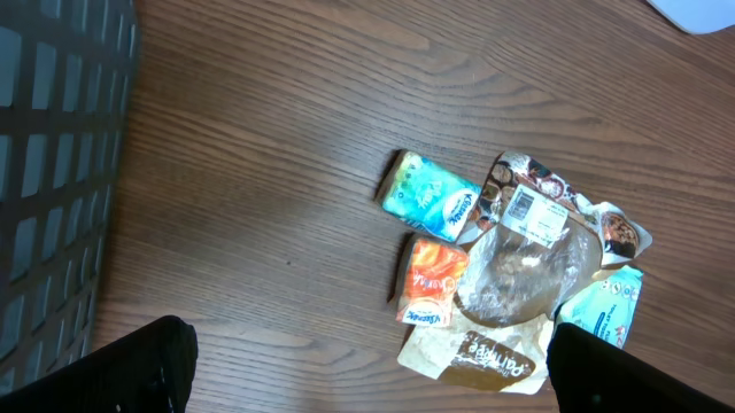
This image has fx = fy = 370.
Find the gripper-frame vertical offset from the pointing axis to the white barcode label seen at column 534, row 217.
Go 7.9 cm down.
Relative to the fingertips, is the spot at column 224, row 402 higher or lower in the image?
In the image, the spot at column 224, row 402 appears lower than the fingertips.
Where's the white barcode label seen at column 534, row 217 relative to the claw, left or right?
Easy: right.
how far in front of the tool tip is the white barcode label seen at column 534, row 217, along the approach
Approximately 21.8 cm.
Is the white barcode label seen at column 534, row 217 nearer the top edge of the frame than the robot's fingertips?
Yes.
